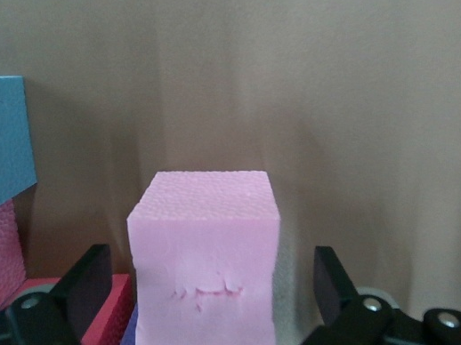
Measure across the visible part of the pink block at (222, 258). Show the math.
Physical size ~ 5.5 cm
Edges: (133, 258), (275, 258)
Size in pixels = 275 - 133 = 142 px
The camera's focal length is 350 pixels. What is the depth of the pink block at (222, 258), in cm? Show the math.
Depth = focal length * physical size / size in pixels = 350 * 5.5 / 142 = 13.6 cm
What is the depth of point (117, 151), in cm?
18.6
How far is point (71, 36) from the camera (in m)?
0.17
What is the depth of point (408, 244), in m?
0.20
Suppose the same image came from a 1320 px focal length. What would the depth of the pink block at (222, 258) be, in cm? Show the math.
Depth = focal length * physical size / size in pixels = 1320 * 5.5 / 142 = 51.1 cm
